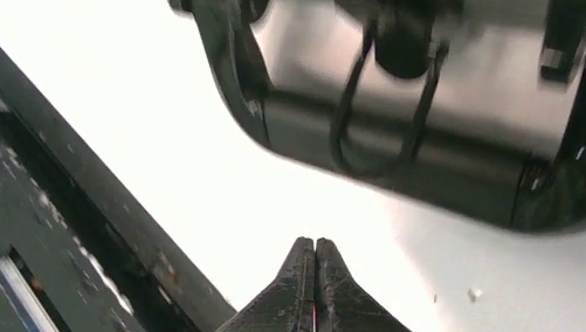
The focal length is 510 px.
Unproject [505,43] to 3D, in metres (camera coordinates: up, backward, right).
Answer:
(0.038, -0.157, 0.067)

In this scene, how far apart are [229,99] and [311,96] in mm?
32

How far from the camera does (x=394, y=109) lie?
0.16 m

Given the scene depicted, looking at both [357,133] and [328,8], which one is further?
[328,8]

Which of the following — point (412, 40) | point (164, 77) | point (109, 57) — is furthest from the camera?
point (109, 57)

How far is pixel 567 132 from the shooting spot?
115 mm

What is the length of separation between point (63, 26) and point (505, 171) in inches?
9.83

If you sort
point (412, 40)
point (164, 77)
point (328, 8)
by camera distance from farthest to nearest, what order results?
point (164, 77), point (328, 8), point (412, 40)

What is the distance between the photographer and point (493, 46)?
0.16 metres

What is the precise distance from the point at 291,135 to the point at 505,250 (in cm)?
8.1

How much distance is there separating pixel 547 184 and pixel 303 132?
80mm

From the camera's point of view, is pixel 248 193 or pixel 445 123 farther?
pixel 248 193

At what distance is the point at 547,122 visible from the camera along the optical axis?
0.487 ft

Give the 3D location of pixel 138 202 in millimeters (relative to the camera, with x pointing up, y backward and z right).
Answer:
(-18, -252, -76)

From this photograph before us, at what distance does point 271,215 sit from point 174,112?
71 millimetres

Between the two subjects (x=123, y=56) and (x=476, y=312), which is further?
(x=123, y=56)

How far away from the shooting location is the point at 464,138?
142 mm

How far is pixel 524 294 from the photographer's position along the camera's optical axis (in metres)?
0.15

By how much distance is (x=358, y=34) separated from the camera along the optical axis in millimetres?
186

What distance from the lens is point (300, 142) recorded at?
17.7cm

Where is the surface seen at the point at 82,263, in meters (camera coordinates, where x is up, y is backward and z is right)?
(-0.050, -0.259, -0.107)

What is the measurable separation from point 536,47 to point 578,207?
0.182ft

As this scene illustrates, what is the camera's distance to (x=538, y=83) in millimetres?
151
